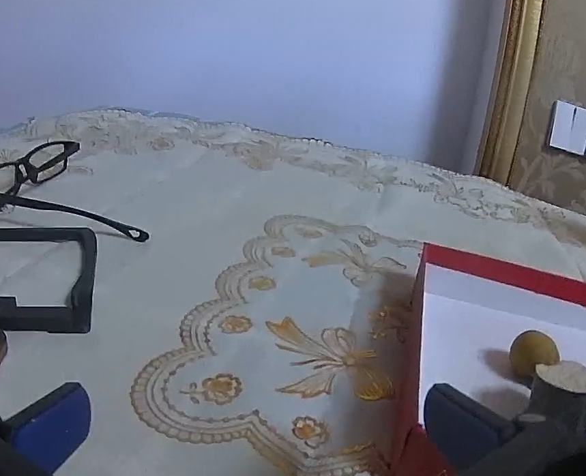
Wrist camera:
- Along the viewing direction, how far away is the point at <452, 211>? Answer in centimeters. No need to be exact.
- 52 cm
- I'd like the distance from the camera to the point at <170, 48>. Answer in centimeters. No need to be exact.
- 94 cm
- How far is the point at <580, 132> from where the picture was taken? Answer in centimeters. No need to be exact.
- 85 cm
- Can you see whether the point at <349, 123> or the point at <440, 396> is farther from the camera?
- the point at <349, 123>
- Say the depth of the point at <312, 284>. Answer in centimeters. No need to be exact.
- 33 cm
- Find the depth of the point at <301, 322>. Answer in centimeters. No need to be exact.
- 28 cm
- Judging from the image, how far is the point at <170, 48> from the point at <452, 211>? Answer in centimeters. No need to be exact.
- 68 cm
